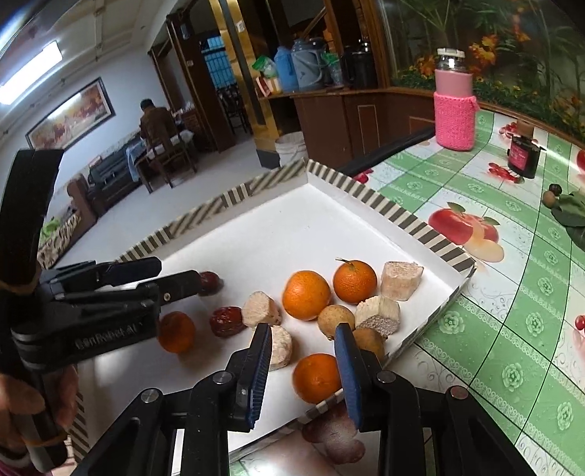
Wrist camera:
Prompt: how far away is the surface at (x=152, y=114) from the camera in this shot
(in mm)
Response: 2415

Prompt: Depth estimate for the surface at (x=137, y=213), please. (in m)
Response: 2.646

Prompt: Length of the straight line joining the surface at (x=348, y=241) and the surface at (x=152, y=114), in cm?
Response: 324.9

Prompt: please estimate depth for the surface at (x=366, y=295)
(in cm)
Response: 15.8

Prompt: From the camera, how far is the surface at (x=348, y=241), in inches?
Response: 8.7

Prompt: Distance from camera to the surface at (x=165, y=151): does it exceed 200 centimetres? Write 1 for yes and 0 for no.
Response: 1

